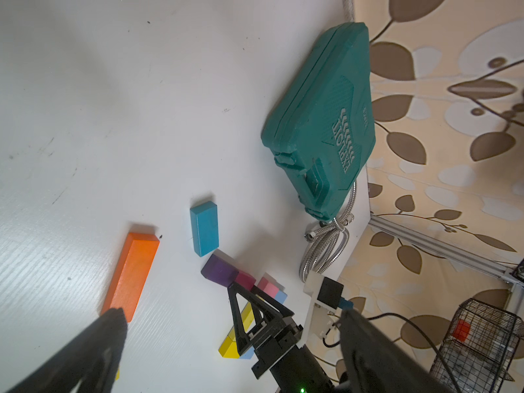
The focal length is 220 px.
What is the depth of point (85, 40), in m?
0.148
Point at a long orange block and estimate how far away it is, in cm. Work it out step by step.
Location: (140, 247)
Edge pixels: (115, 270), (145, 280)
Size in the image = √((145 − 115)² + (280 − 270)²) = 32 px
Physical size ≈ 3.1 cm
Depth = focal length × physical size / size in the image = 220 × 3.1 / 32 = 21.3 cm
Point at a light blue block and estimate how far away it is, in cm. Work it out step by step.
Location: (203, 213)
Edge pixels: (203, 203), (206, 254)
Size in the image = √((206 − 203)² + (254 − 203)²) = 51 px
Physical size ≈ 6.2 cm
Depth = focal length × physical size / size in the image = 220 × 6.2 / 51 = 26.7 cm
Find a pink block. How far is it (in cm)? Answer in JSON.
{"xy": [245, 279], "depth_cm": 34.4}
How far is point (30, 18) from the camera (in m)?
0.129
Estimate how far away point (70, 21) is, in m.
0.140
